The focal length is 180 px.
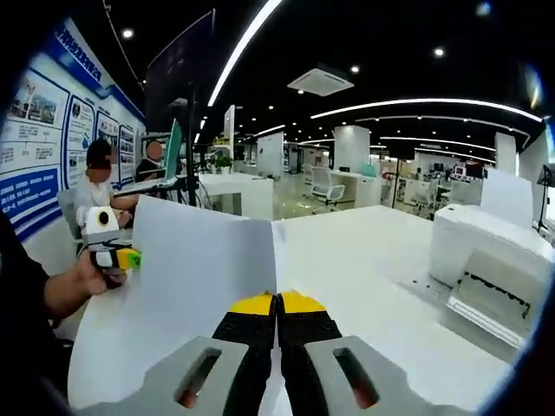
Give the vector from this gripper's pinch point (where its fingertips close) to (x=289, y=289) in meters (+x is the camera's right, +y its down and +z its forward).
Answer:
(0.010, 0.081, 0.170)

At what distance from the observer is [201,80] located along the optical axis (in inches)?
19.15

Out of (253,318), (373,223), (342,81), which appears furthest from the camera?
(342,81)

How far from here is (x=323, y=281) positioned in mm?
318

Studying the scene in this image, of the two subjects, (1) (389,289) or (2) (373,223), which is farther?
(2) (373,223)

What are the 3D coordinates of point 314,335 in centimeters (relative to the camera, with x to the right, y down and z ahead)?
(1.6, 5.4, 6.4)

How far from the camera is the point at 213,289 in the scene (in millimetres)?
169

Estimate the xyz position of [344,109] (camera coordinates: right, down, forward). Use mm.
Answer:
(1782, -2660, 4028)

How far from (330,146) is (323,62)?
3.224 meters

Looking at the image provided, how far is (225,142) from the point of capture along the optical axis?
3.208 m

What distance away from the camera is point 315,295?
0.915 feet

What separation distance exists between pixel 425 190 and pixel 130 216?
5.489 metres

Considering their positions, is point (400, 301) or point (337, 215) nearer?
point (400, 301)

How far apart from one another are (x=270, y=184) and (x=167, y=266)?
1902 millimetres

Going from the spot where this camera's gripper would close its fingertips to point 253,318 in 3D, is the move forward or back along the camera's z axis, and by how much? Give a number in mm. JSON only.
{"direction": "back", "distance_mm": 48}

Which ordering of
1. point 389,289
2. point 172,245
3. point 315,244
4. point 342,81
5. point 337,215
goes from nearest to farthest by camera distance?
point 172,245 → point 389,289 → point 315,244 → point 337,215 → point 342,81

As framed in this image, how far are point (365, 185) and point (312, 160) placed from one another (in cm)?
246.0

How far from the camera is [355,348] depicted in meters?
0.050

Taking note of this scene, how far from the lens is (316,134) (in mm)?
5157

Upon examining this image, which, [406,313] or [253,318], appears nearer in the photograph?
[253,318]

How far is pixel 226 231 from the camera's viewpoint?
17.6 cm

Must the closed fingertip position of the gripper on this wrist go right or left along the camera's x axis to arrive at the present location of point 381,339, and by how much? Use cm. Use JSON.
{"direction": "right", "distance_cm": 12.9}

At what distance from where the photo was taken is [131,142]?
9.489 feet

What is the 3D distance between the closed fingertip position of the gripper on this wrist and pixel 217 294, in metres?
0.088

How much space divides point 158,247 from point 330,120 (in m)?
5.991

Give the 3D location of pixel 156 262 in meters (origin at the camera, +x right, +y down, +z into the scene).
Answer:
(-0.153, 0.066, 0.190)

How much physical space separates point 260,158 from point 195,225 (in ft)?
9.636
